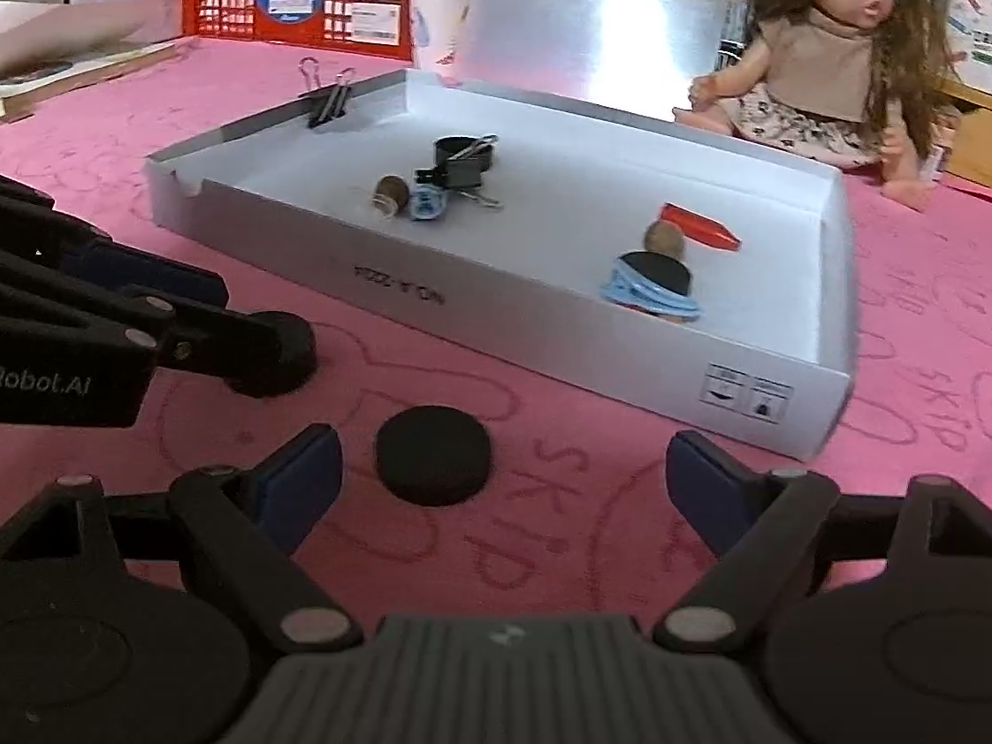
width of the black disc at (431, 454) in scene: 1.3 inches.
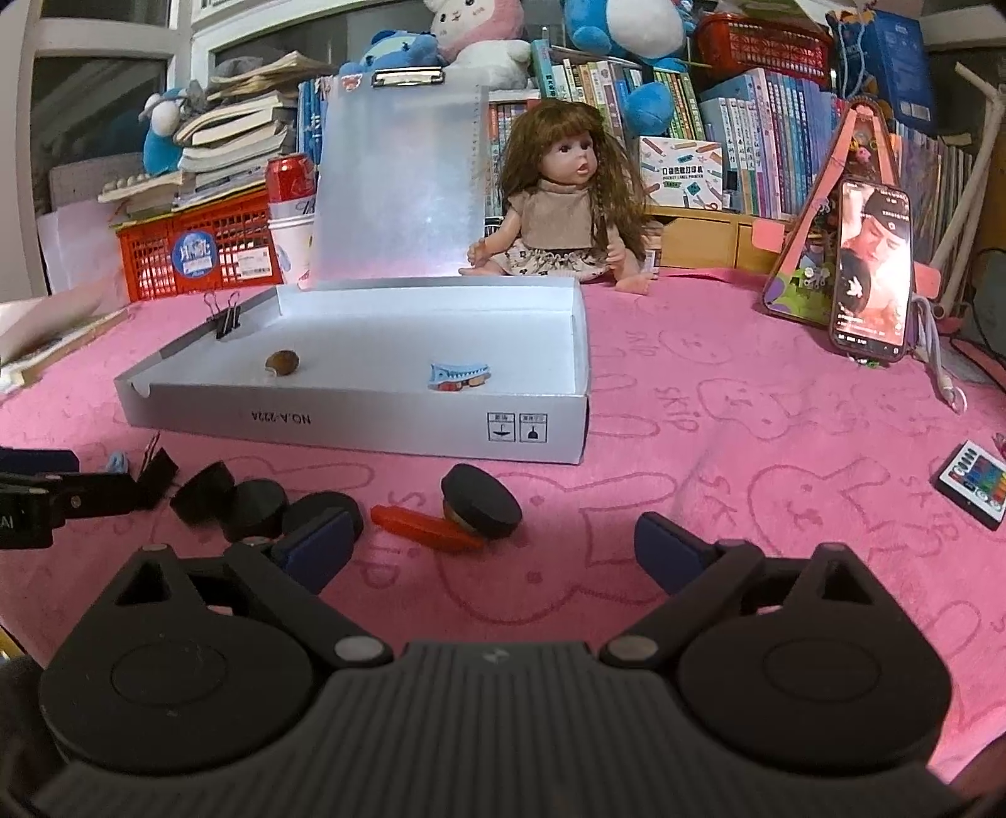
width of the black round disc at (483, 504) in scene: 1.3 inches.
